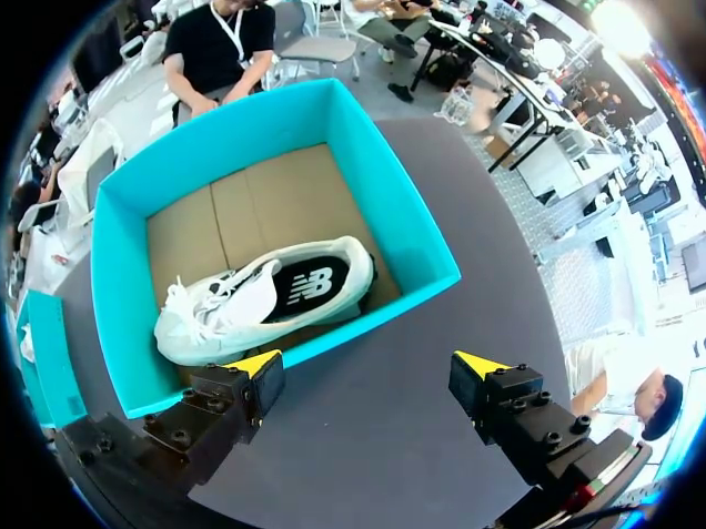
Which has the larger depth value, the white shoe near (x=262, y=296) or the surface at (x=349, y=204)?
I'd go with the surface at (x=349, y=204).
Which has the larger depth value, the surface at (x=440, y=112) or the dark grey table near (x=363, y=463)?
I'd go with the surface at (x=440, y=112).
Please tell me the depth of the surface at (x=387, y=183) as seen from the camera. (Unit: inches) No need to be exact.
Roughly 10 inches from the viewpoint.
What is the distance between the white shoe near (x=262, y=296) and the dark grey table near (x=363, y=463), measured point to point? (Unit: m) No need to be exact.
The distance is about 0.29 metres.
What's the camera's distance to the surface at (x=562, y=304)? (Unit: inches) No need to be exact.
Roughly 51 inches.
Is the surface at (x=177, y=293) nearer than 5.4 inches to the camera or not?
no
